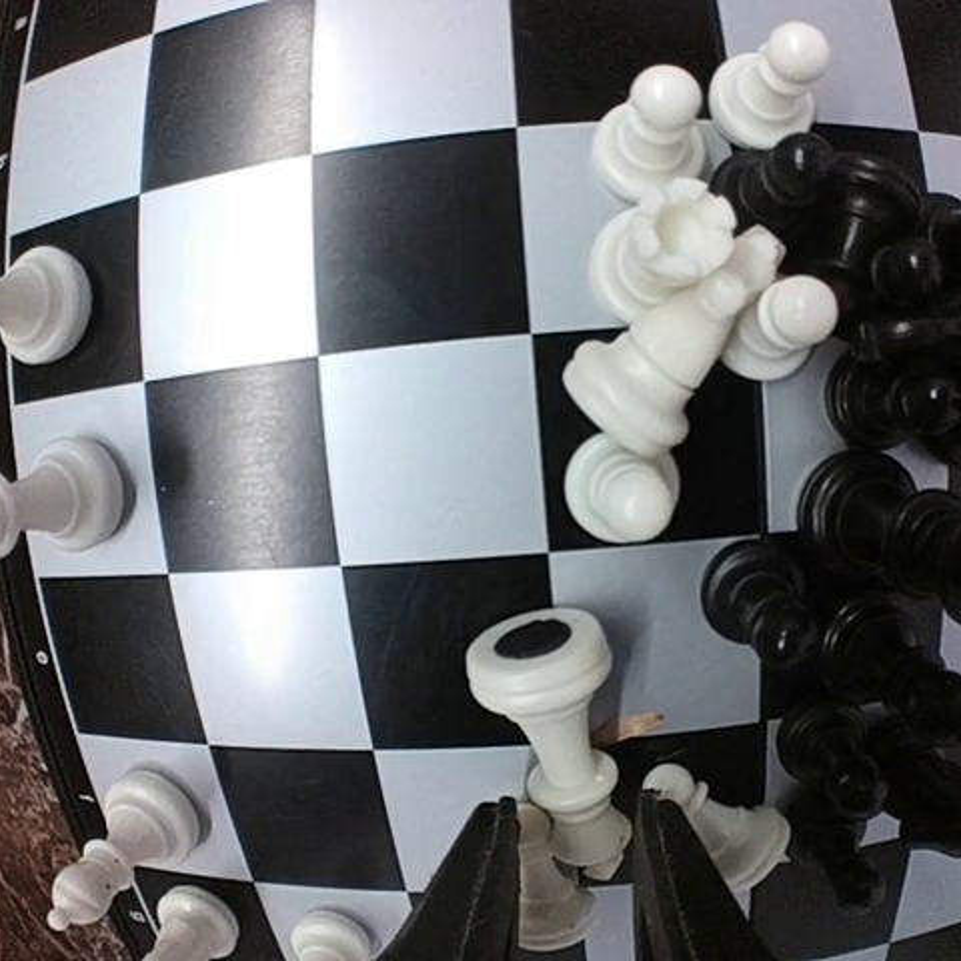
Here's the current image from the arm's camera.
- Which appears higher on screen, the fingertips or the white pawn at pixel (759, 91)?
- The white pawn at pixel (759, 91)
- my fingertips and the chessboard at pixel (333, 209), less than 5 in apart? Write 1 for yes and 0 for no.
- 1
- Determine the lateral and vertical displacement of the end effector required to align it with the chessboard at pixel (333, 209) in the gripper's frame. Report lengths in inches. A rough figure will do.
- 1 in left; 3 in up
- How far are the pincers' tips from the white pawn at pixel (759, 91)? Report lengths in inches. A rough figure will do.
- Approx. 4 in
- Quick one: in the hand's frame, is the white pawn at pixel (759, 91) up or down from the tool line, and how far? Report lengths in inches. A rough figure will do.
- 4 in up
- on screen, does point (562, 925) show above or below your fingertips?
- Below
